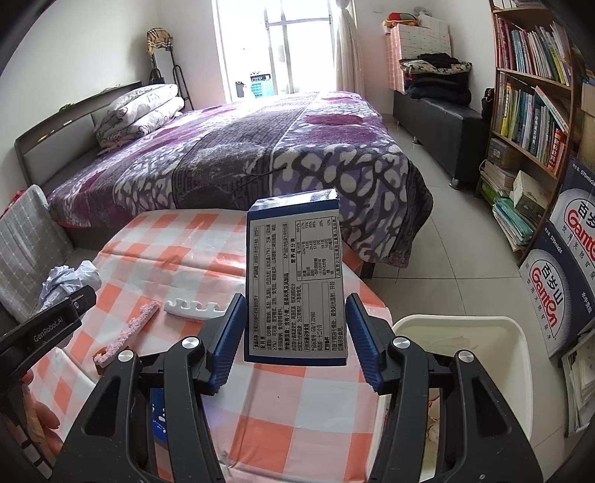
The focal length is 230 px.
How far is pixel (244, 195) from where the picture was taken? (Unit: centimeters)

Close to 46.3 centimeters.

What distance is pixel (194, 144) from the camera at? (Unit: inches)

Roughly 22.1 inches.

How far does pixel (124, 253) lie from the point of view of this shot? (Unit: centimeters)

Estimated at 37.4 centimeters.

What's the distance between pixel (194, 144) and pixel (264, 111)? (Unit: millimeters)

About 479 millimeters.

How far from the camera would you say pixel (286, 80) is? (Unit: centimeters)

It's roughly 198.4 centimeters from the lens.

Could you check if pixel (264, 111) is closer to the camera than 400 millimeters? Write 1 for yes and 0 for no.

0

